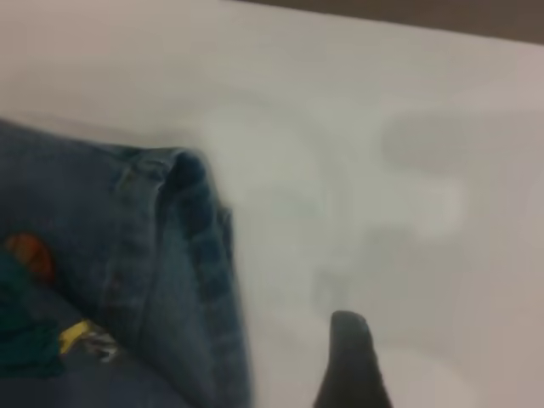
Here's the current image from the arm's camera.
Please tell me the depth of point (472, 226) as seen from the camera.
A. 70.5 cm B. 43.5 cm C. 26.9 cm D. 114.3 cm
=> C
Please tell me the depth of the stitched leg hem at pixel (191, 221) as seen from the camera.
A. 47.6 cm B. 28.6 cm
=> B
Please tell me the depth of point (86, 160) as seen from the camera.
A. 62.8 cm B. 29.4 cm C. 134.1 cm
=> B
Please tell me the depth of point (127, 266) as seen from the camera.
A. 29.1 cm B. 20.7 cm
=> A
Please tell me the depth of point (78, 170) as seen from the camera.
A. 20.2 cm B. 29.5 cm
=> B
Please tell me the depth of point (160, 55) as seen from the camera.
A. 62.3 cm B. 28.7 cm C. 6.1 cm D. 13.3 cm
=> B
How far apart are point (78, 170) and the stitched leg hem at pixel (191, 221) in real space, point to point?
A. 7.2 cm B. 11.7 cm
=> A
